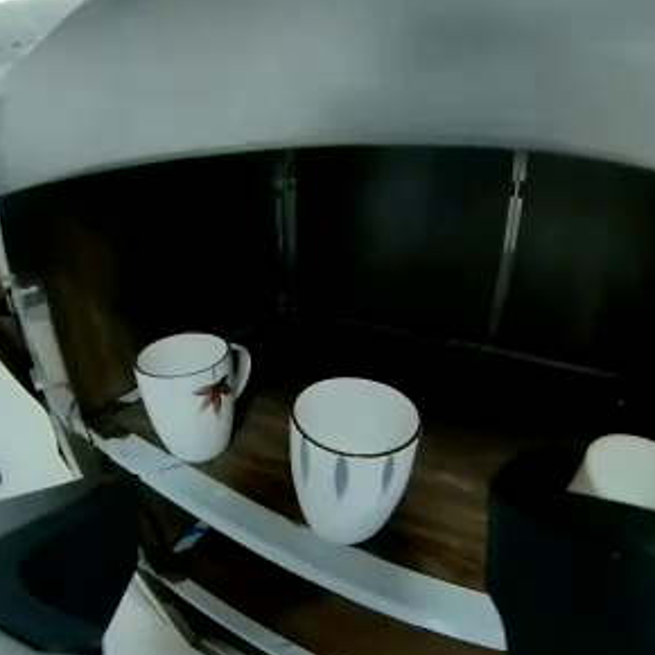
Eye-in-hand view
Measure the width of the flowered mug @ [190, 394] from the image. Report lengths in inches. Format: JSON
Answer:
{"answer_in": 3.2}
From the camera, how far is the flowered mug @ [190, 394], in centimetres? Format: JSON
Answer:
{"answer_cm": 23.8}
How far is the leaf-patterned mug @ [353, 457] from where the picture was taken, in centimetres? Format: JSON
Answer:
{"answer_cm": 16.8}
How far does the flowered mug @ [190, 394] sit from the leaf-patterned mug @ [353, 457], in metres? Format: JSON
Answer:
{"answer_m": 0.132}
